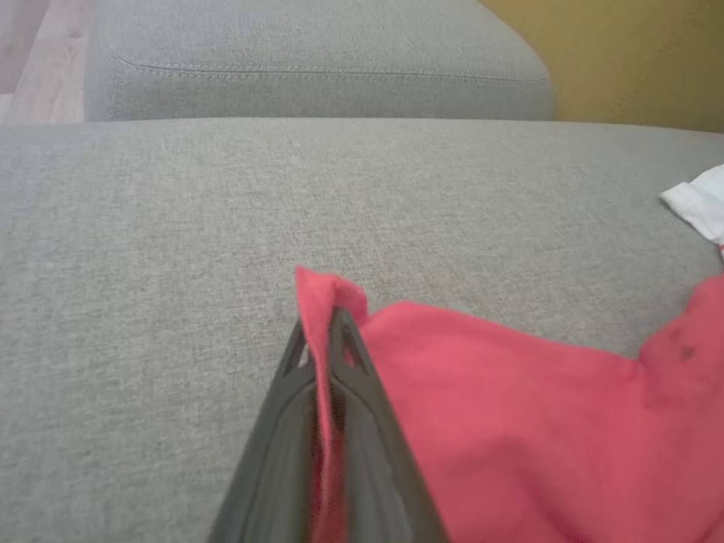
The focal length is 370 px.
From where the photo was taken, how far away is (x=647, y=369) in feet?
0.452

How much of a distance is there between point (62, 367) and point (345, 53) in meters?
0.377

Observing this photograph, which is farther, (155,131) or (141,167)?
(155,131)

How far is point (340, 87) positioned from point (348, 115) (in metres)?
0.027

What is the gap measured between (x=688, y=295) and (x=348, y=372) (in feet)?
0.599

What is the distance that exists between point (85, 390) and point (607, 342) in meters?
0.181

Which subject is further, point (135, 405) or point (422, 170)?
point (422, 170)

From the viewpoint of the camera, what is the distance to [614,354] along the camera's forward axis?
0.141 m

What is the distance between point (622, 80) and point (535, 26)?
0.160 m

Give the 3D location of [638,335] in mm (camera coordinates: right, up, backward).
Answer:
(110, -26, -154)

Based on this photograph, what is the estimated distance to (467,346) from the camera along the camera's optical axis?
0.122 metres

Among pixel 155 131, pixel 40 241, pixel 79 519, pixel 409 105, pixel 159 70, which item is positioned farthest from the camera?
pixel 409 105

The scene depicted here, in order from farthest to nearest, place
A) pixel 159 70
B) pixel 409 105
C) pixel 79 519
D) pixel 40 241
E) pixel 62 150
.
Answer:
1. pixel 409 105
2. pixel 159 70
3. pixel 62 150
4. pixel 40 241
5. pixel 79 519

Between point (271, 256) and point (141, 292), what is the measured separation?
4.9cm

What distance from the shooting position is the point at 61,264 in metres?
0.120

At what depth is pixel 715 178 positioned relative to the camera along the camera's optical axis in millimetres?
257

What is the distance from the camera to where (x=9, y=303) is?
0.349 ft

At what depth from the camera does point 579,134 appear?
0.943 ft

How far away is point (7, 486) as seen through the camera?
3.03 inches

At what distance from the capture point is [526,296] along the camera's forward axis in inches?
6.11

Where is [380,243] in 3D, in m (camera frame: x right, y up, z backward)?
(0.008, 0.012, -0.159)

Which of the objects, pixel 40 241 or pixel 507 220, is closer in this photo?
pixel 40 241

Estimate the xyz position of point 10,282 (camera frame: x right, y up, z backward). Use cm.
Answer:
(-12.0, -0.3, -11.1)
